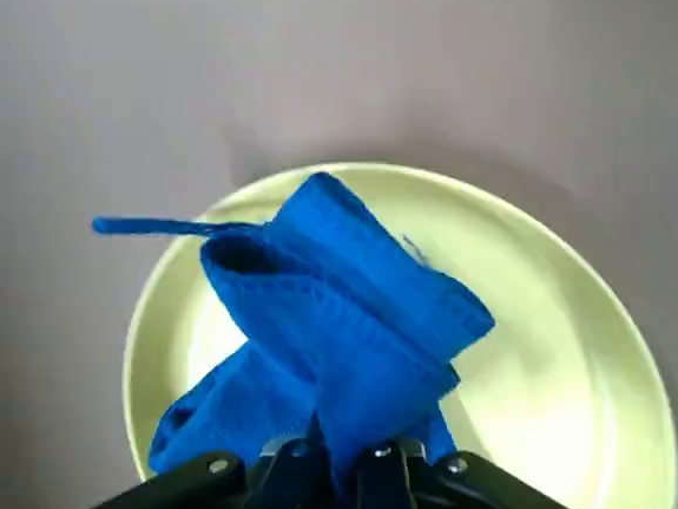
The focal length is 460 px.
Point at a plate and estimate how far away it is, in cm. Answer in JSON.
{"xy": [560, 399], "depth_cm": 15.6}
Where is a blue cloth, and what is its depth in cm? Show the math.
Location: (356, 328)
Opposite edges: (280, 209), (334, 476)
Apparent size = √((334 − 280)² + (476 − 209)²) = 272 px
Real size ≈ 7.8 cm
Distance = focal length × real size ÷ apparent size = 460 × 7.8 ÷ 272 = 13.2 cm
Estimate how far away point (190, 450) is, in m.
0.151
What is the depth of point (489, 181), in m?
0.150
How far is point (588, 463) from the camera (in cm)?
15.8
